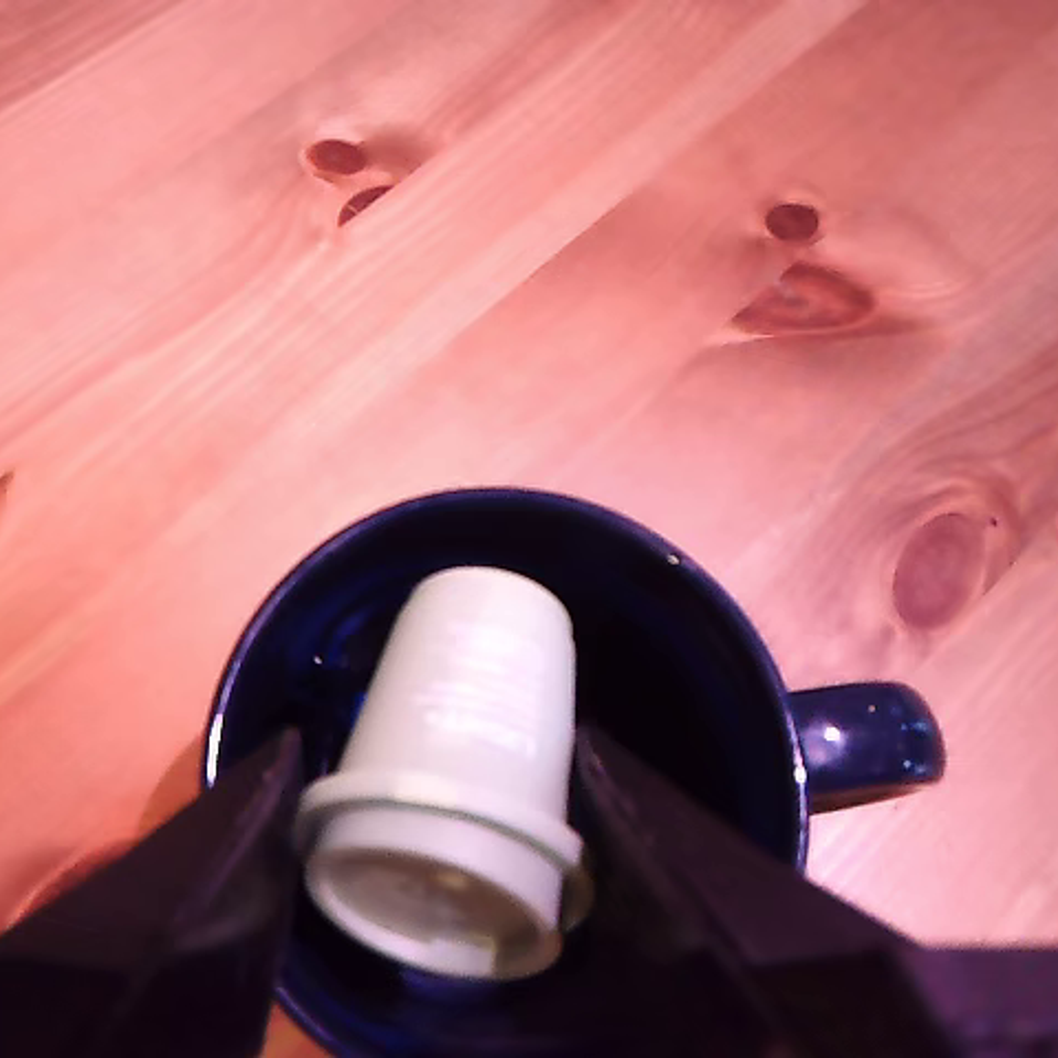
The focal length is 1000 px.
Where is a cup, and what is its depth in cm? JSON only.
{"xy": [437, 838], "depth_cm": 9.3}
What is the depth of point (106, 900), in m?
0.090
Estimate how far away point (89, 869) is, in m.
0.220
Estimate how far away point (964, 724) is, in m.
0.237
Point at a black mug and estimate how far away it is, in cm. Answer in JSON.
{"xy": [677, 673], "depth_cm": 16.0}
